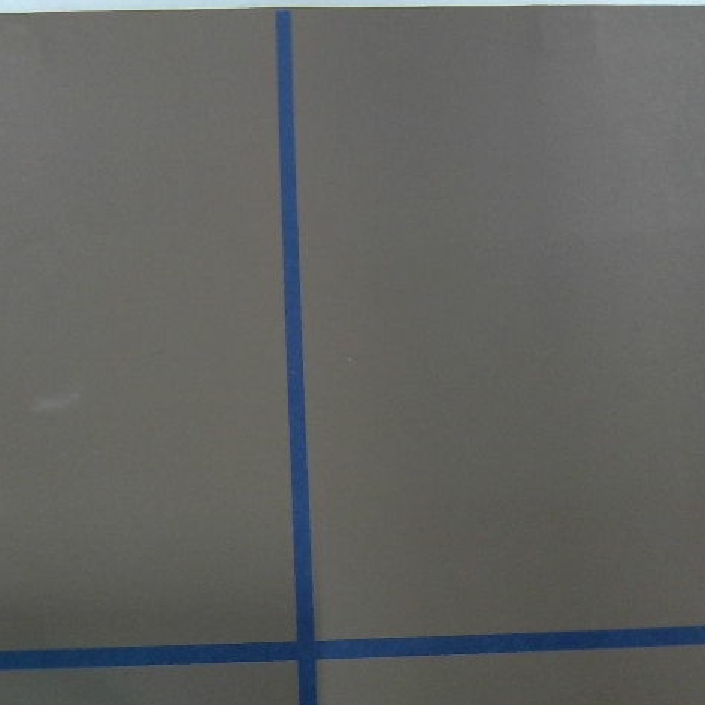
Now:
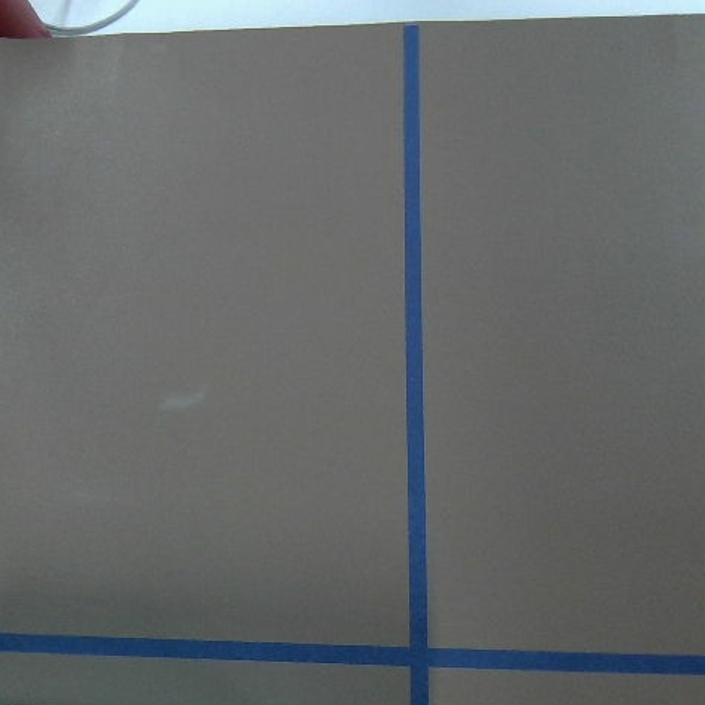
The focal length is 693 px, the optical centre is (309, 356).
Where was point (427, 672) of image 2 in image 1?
[315, 665]
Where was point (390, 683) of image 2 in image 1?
[278, 678]
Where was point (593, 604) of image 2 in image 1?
[472, 585]
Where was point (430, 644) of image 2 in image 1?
[317, 637]
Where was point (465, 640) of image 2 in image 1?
[350, 629]
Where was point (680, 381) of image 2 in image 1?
[550, 365]
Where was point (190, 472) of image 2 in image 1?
[66, 477]
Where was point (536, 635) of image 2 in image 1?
[419, 619]
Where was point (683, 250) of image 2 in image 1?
[551, 237]
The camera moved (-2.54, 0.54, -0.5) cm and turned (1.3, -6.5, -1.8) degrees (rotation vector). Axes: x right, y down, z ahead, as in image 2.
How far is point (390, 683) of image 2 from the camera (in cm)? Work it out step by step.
Match in image 1: (278, 678)
Lens distortion: small
Without the rotation = (278, 678) rotated by (-1.3, 6.5, 1.8) degrees = (346, 698)
Parallax in x = 346 - 390 = -44 px
Pixels from centre = 346 - 309 = 37 px
Depth = (focal length * move right - pixels from centre * move ahead) / parallax = (693 * (-2.54) - 37 * (-0.5)) / (-44) = (-1760.22 - (-18.5)) / (-44) = -1741.72 / (-44) = 39.6 cm
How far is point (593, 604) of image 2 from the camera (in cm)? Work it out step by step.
Match in image 1: (472, 585)
Lens distortion: small
Without the rotation = (472, 585) rotated by (-1.3, 6.5, 1.8) degrees = (551, 617)
Parallax in x = 551 - 593 = -42 px
Pixels from centre = 551 - 309 = 242 px
Depth = (focal length * move right - pixels from centre * move ahead) / parallax = (693 * (-2.54) - 242 * (-0.5)) / (-42) = (-1760.22 - (-121)) / (-42) = -1639.22 / (-42) = 39.0 cm
